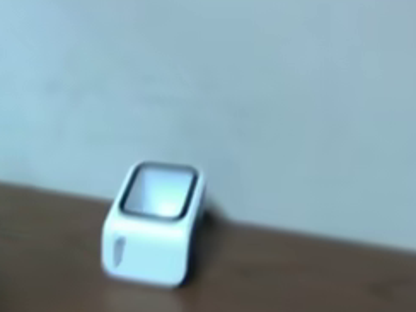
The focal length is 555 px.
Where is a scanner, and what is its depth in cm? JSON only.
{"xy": [157, 222], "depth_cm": 54.8}
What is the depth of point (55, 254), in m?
0.618
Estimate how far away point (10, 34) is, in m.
0.708
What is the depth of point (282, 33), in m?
0.579
